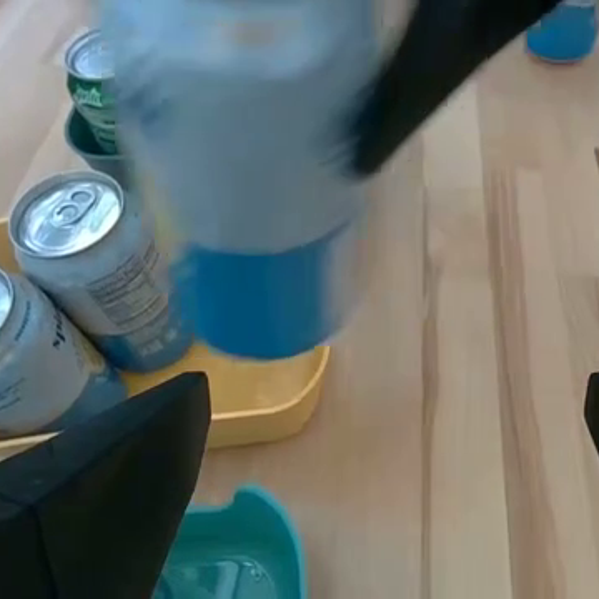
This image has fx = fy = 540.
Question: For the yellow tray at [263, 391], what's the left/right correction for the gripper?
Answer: 2.8 inches to the left

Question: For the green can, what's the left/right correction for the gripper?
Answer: 6.7 inches to the left

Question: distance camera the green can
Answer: 12.6 inches

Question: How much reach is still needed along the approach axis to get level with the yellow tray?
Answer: 8.0 inches

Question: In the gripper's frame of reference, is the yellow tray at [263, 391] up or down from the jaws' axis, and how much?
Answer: 4.4 inches down

